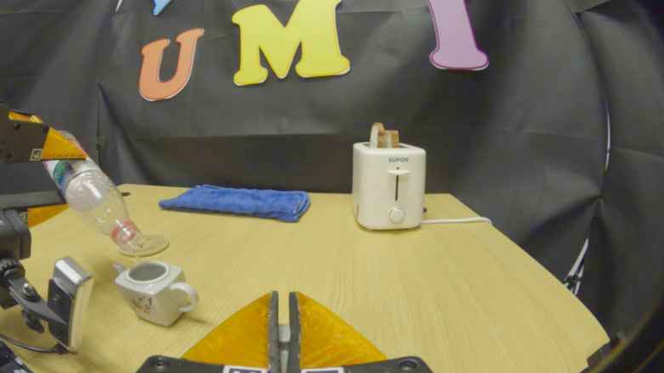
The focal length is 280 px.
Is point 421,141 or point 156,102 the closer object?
point 421,141

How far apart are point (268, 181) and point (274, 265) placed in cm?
42.4

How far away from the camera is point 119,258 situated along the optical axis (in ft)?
1.029

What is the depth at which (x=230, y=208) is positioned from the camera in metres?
0.561

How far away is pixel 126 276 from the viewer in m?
0.188

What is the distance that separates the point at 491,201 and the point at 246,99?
2.419ft

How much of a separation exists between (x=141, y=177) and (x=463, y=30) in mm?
1139

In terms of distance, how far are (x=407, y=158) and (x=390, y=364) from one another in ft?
1.305

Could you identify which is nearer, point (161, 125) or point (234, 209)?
point (234, 209)

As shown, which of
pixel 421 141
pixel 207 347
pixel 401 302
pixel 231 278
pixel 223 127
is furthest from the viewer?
pixel 223 127

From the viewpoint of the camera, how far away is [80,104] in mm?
708

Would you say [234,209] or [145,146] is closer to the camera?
[234,209]

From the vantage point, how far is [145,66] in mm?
740

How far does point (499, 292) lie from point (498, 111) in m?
0.507

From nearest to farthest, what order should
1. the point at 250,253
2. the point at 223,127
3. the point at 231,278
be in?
the point at 231,278
the point at 250,253
the point at 223,127

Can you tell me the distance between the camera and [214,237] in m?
0.438

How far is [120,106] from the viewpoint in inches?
29.98

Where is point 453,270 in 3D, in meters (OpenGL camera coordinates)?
(0.169, -0.129, -0.328)

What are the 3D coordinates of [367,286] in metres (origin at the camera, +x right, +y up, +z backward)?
(0.046, -0.136, -0.304)

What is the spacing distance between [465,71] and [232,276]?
0.666 meters

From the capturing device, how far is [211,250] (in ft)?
1.275

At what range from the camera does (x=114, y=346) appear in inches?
5.74

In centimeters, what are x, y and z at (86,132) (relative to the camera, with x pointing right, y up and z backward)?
(-99.2, 24.6, -74.8)
